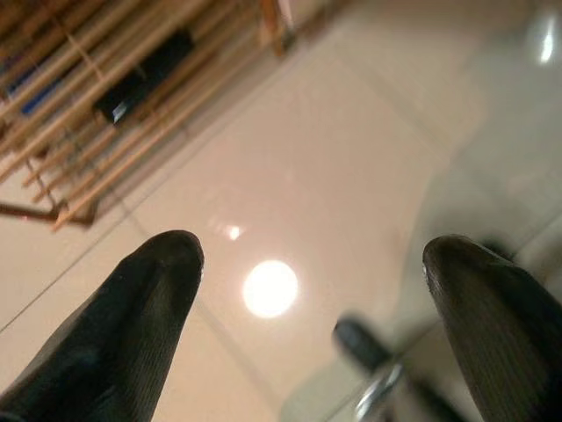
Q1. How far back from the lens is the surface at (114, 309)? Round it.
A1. 6 cm or so.

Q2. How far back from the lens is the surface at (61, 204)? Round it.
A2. 68 cm or so.

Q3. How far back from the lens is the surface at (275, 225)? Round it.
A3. 72 cm or so.

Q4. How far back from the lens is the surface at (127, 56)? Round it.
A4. 50 cm or so.

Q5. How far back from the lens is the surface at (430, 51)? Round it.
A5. 84 cm or so.

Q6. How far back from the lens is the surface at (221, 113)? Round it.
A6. 77 cm or so.

